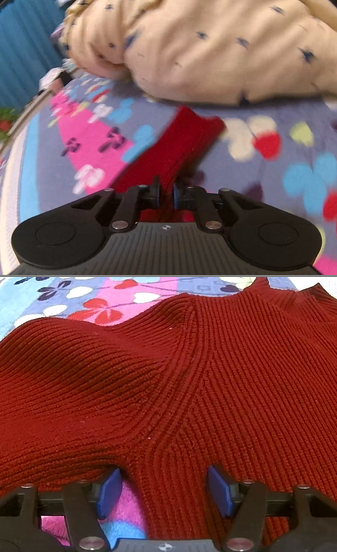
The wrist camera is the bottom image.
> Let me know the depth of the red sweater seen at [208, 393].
18 centimeters
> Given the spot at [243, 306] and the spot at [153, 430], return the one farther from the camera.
the spot at [243, 306]
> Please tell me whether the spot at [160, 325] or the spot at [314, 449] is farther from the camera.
the spot at [160, 325]
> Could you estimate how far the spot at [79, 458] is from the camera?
15 centimeters
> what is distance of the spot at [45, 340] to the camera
19 centimeters
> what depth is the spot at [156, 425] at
17 centimeters
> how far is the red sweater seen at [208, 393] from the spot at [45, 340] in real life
14 centimeters
